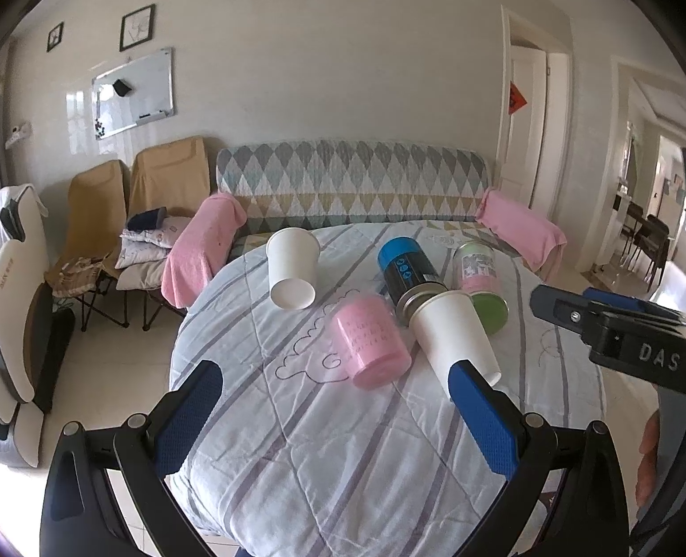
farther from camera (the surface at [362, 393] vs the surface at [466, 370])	The surface at [362, 393].
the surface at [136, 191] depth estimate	114.6 cm.
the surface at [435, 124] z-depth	141.5 cm.
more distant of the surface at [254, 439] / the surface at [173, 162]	The surface at [173, 162].
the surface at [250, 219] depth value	127.1 cm.
